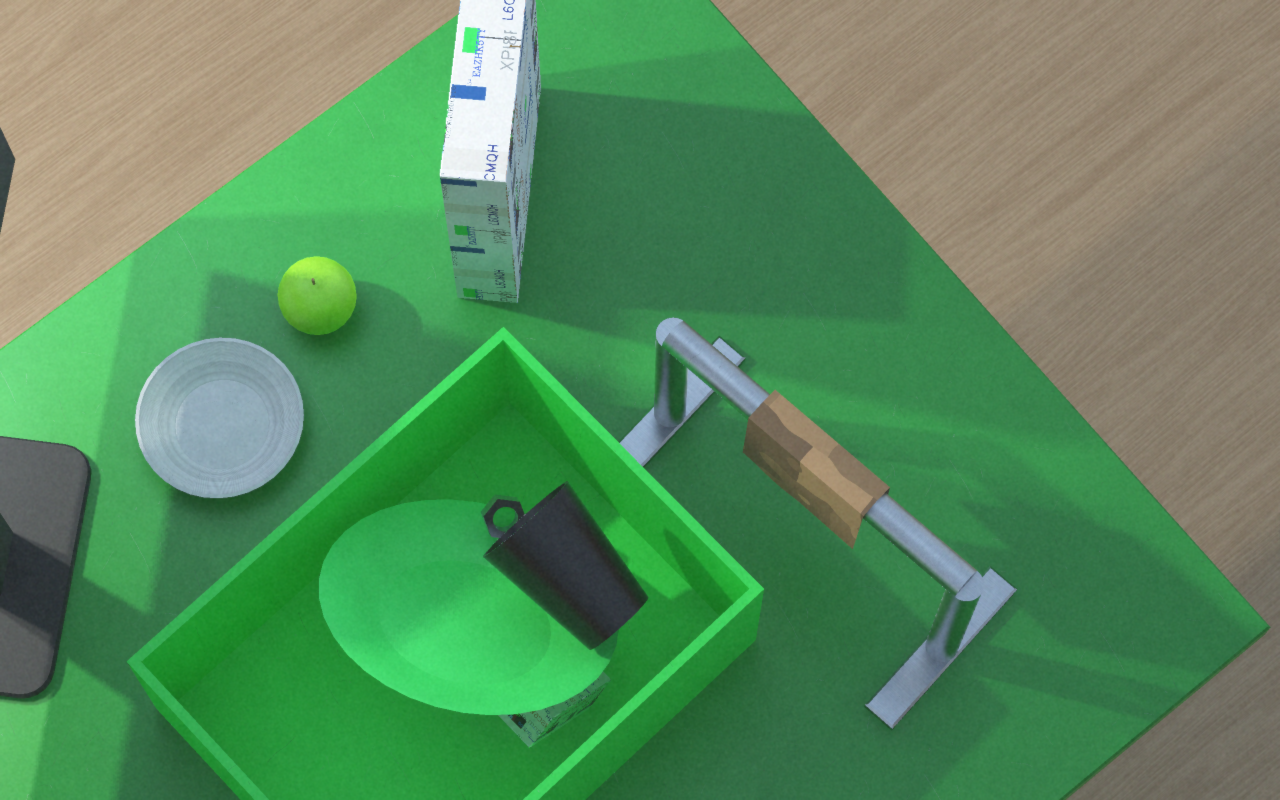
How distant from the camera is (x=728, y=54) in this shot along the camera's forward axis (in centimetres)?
288.7

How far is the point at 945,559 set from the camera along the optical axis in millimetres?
2510

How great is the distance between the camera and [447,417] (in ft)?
8.769

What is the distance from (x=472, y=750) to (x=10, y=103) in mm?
1476

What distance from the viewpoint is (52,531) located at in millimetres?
2740

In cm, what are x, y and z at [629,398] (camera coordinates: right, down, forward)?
(-0.9, -0.1, 278.9)

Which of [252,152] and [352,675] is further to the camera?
[252,152]

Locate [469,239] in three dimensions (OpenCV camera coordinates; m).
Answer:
(-0.139, -0.131, 2.676)

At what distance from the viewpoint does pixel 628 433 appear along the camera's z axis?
276.7 cm

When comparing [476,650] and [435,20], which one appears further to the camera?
[435,20]

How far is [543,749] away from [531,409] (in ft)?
0.928

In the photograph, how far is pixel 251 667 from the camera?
2713 millimetres

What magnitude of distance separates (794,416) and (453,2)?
1.498 metres

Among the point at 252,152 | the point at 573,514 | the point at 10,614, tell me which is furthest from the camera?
the point at 252,152

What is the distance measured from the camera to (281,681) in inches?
106.67

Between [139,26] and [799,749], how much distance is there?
5.222ft

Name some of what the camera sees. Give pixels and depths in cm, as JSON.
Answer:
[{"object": "plate", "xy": [219, 417], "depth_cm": 277.8}]

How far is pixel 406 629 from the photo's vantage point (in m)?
2.592
